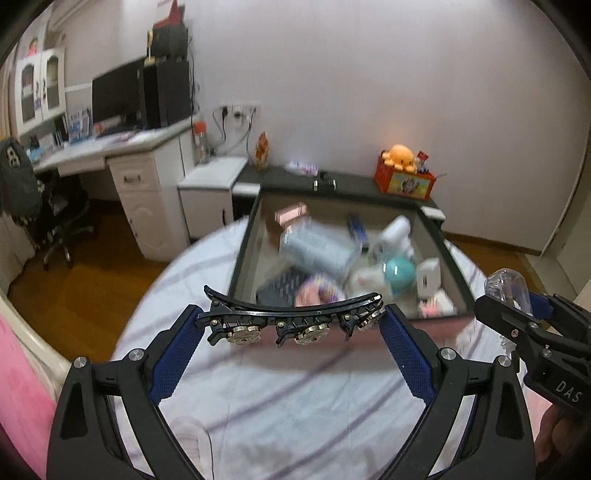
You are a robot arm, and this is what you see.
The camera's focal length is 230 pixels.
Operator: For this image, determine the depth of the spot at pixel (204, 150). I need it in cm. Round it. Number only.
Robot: 119
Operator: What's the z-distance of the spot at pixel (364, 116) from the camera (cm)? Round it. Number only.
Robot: 113
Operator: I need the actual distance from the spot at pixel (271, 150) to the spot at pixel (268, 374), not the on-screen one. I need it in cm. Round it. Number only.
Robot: 131
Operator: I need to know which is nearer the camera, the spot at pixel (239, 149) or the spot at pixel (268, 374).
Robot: spot at pixel (268, 374)
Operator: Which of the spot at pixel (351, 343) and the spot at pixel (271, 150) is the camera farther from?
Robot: spot at pixel (271, 150)
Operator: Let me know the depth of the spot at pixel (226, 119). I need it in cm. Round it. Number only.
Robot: 117
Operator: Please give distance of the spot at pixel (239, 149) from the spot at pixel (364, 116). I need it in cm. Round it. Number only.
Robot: 78
